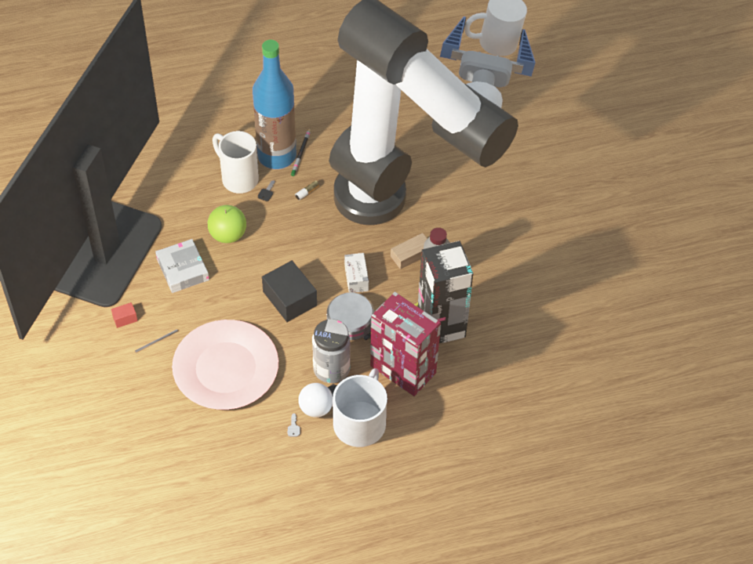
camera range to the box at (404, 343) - 2.52 m.
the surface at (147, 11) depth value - 3.16 m.
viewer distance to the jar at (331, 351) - 2.56 m.
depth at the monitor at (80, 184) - 2.59 m.
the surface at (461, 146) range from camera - 2.67 m.
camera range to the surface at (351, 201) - 2.83 m.
